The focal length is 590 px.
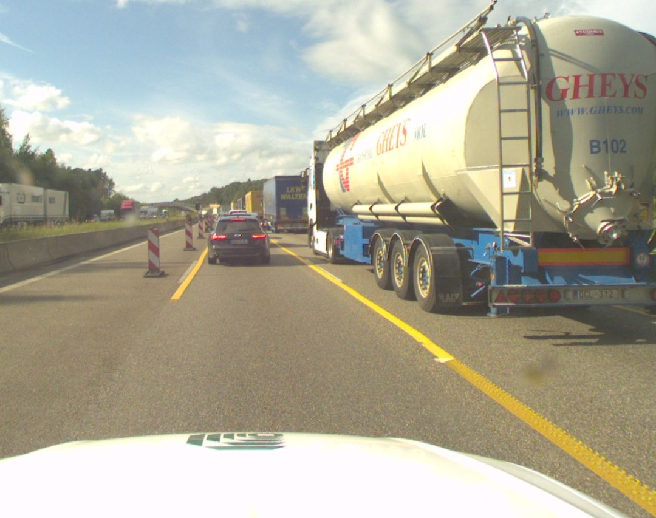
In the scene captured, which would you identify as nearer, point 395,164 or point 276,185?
point 395,164

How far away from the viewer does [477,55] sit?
319 inches

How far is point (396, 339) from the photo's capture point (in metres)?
7.22

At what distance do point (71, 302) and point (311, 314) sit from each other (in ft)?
14.0

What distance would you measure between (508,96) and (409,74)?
2696mm

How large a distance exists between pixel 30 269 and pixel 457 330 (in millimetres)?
12889

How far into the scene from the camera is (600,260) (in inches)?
291

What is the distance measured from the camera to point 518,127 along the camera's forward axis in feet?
22.9

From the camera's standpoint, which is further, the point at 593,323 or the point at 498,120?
the point at 593,323

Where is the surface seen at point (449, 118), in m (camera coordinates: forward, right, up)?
(7.84, 1.51, 1.79)

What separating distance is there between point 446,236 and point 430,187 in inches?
29.1

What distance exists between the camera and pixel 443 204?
8441mm

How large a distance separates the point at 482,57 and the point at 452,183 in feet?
5.54

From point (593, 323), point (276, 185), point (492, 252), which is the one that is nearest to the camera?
point (593, 323)

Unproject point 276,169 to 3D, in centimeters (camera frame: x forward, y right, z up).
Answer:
(3972, -371, 606)

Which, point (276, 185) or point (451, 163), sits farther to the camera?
point (276, 185)

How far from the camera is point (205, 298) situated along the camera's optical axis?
34.0 feet

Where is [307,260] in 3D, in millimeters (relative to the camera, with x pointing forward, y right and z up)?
(18435, -748, -24)

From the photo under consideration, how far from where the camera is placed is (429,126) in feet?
28.0

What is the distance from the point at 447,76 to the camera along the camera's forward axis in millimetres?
8563

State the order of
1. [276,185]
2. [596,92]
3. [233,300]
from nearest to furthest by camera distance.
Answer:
[596,92] < [233,300] < [276,185]

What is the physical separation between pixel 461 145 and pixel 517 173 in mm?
748

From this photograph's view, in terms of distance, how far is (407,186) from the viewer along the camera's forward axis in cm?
1015
